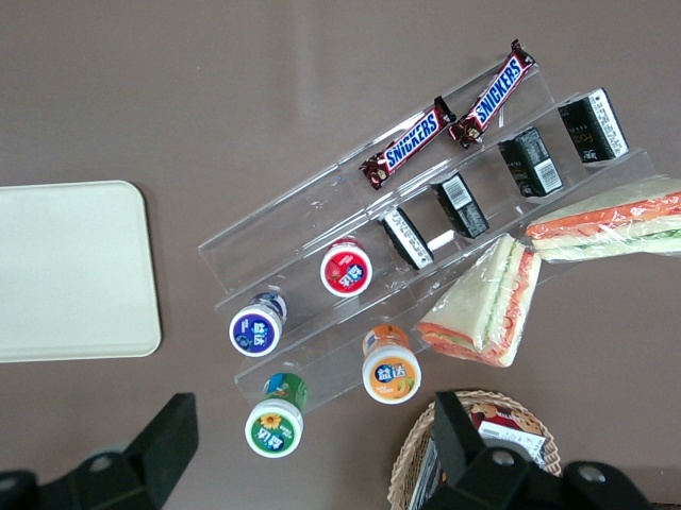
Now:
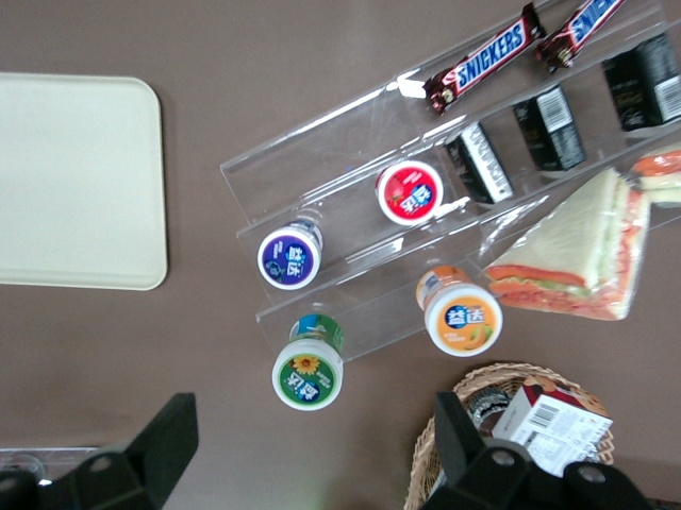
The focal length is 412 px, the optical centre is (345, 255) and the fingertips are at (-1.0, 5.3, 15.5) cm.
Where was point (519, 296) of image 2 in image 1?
[443, 346]
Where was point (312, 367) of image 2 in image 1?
[276, 422]
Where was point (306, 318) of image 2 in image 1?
[275, 377]
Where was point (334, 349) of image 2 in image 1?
[294, 405]
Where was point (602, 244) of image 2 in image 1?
[489, 308]
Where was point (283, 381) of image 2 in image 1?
[254, 436]
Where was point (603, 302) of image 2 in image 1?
[490, 355]
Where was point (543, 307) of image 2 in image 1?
[459, 355]
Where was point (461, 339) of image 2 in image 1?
[390, 390]
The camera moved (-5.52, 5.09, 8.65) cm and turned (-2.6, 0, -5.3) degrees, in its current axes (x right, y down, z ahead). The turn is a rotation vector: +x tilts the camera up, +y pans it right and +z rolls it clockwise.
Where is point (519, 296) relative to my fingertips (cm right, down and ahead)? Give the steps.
Same point in image 1: (443, 346)
Lens distortion: small
Corrected for the turn = (443, 346) rotated by (2.6, 0, 5.3) degrees = (434, 335)
Shift in x = 434 - 519 = -85 px
Pixels from centre = 434 - 345 = 89 px
Depth = (focal length * move right - pixels from centre * move ahead) / shift = (412 * (-5.52) - 89 * 8.65) / (-85) = (-2274.24 - 769.85) / (-85) = -3044.09 / (-85) = 35.8 cm
Right of the camera ≈ 15.3 cm
Down from the camera ≈ 3.6 cm
From the fingertips = (right, down, depth) - fingertips = (15.3, 3.6, 35.8) - (-1.0, 5.3, 15.5) = (16.3, -1.7, 20.3) cm
Between the fingers? no
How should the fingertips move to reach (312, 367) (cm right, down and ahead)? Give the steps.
Same point in image 1: (276, 422)
Lens distortion: small
Corrected for the turn = (276, 422) rotated by (2.6, 0, 5.3) degrees = (263, 394)
Shift in x = 263 - 312 = -49 px
Pixels from centre = 263 - 345 = -82 px
Depth = (focal length * move right - pixels from centre * move ahead) / shift = (412 * (-5.52) - (-82) * 8.65) / (-49) = (-2274.24 - (-709.3)) / (-49) = -1564.94 / (-49) = 31.9 cm
Right of the camera = (x - centre x) * depth / focal length = (312 - 345) * 31.9 / 412 = -2.6 cm
Down from the camera = (y - centre y) * depth / focal length = (367 - 255) * 31.9 / 412 = 8.7 cm
From the fingertips = (right, down, depth) - fingertips = (-2.6, 8.7, 31.9) - (-1.0, 5.3, 15.5) = (-1.6, 3.4, 16.4) cm
Between the fingers? no
